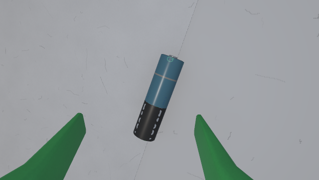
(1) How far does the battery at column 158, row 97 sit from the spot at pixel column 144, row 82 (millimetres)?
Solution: 26 mm
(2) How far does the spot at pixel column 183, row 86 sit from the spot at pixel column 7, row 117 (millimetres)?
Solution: 181 mm
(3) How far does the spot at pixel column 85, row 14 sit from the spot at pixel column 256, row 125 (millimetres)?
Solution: 165 mm
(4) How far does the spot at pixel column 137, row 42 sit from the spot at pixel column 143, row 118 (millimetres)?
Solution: 63 mm
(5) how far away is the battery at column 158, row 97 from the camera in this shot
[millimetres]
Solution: 130 mm
